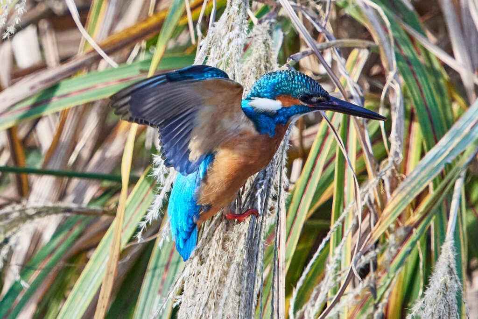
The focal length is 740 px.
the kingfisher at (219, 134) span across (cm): 9.1
